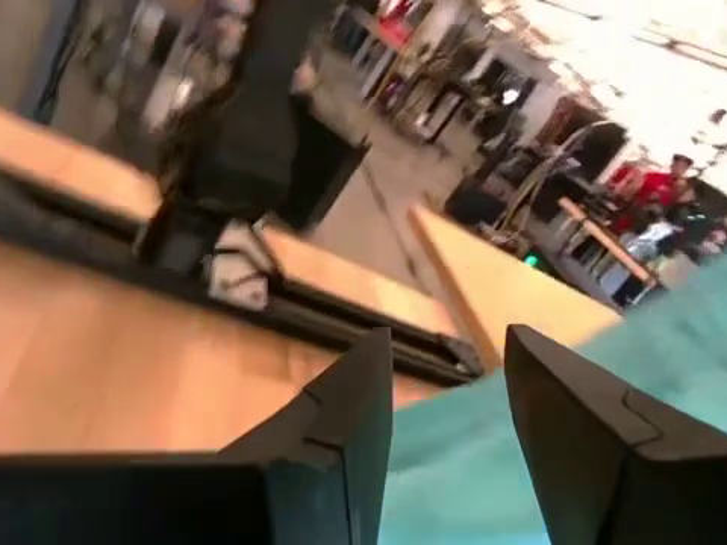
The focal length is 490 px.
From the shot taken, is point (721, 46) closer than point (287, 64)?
No

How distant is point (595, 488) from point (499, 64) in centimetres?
484.9

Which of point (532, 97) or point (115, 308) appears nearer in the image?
point (115, 308)

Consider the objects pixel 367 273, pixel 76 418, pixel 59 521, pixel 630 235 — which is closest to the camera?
pixel 59 521

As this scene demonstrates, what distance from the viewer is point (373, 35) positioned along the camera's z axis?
4799 mm

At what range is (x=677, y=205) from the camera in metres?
3.442

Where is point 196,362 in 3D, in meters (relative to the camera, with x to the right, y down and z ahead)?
(-0.128, 0.069, 0.387)

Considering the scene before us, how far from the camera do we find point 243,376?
402 millimetres

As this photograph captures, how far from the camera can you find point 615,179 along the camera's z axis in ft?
12.213

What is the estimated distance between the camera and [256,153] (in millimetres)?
374

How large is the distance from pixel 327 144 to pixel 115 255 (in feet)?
6.345

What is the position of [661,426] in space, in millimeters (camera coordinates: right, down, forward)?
(38, 20, 60)

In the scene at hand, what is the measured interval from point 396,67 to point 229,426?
486.1cm

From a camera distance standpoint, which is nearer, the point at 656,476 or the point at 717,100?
the point at 656,476

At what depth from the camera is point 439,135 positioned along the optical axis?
4.582m

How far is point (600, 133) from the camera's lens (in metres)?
3.842

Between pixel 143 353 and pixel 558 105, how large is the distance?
14.354 ft

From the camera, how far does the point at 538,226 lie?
379.3 cm

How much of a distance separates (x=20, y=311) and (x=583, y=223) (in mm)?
3739

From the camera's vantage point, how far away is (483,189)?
4090 mm

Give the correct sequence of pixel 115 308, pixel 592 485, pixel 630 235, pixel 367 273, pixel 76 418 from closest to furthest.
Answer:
pixel 592 485, pixel 76 418, pixel 115 308, pixel 367 273, pixel 630 235

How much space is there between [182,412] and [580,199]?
3920 millimetres

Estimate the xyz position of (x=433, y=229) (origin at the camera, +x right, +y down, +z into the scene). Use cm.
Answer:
(13.7, -8.3, 94.6)
